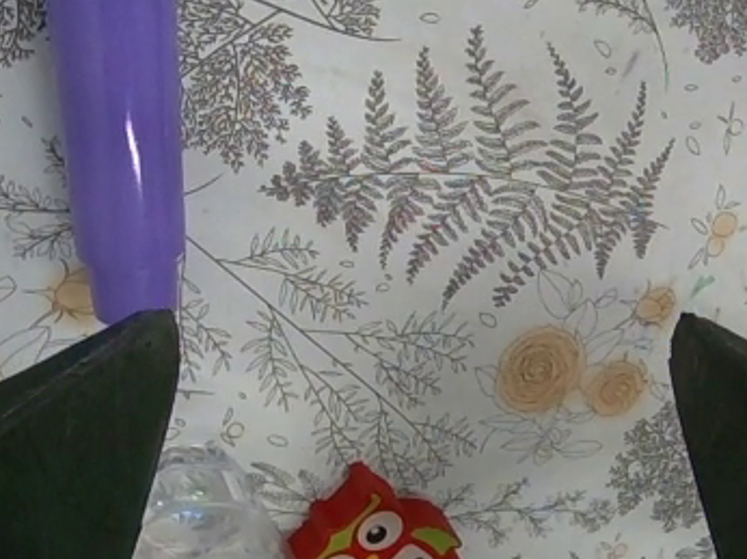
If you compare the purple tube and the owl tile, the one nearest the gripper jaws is the purple tube.
